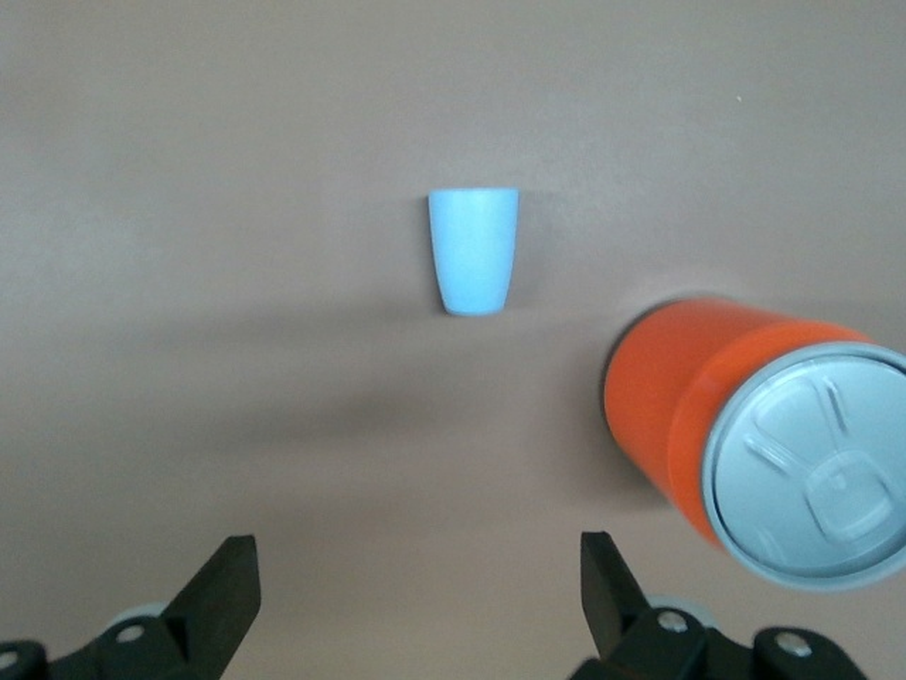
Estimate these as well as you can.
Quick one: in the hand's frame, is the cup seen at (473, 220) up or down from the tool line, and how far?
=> up by 0.125 m
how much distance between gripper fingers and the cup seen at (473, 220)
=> roughly 0.327 m
